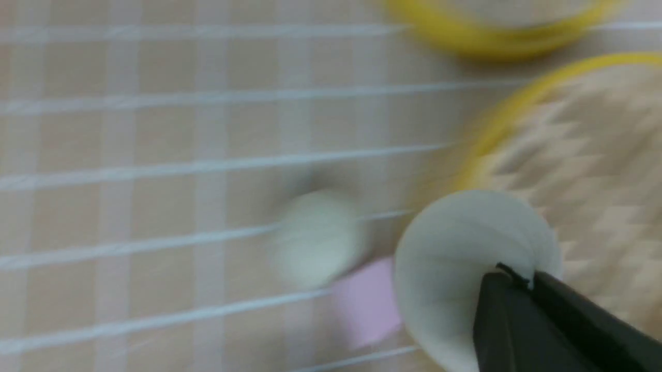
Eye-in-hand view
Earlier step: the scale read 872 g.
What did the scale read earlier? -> The scale read 872 g.
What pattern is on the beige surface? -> It has a checked pattern of pale lines crossing each other.
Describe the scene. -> A dark gripper at the lower right is at a pale, rounded object. Near it on a striped beige surface are another pale rounded object and a pink block. Two yellow-rimmed round items sit towards the upper right, and the view is blurry.
What's the depth of the point at [318, 238] in this frame? Measure in mm. Roughly is fine. Digits only. -> 234
Determine whether the point at [455, 253] or point [96, 69] is closer to the camera. -> point at [455, 253]
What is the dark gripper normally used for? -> It is normally used for grasping and holding objects.
